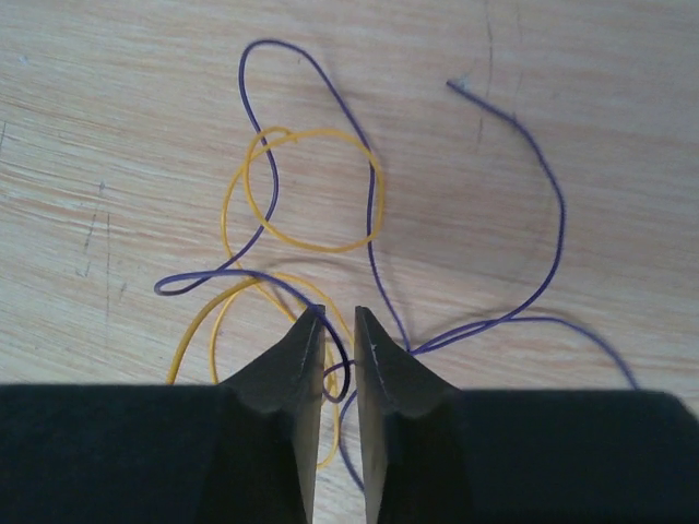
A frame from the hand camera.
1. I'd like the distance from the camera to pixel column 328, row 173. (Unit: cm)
18.6 cm
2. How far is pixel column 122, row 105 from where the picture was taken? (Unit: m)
0.199 m
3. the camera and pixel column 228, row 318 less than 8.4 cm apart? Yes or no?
No
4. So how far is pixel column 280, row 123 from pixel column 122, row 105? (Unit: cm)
7.8 cm
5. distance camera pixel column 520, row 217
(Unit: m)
0.175 m
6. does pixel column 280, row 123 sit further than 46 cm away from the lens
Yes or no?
No
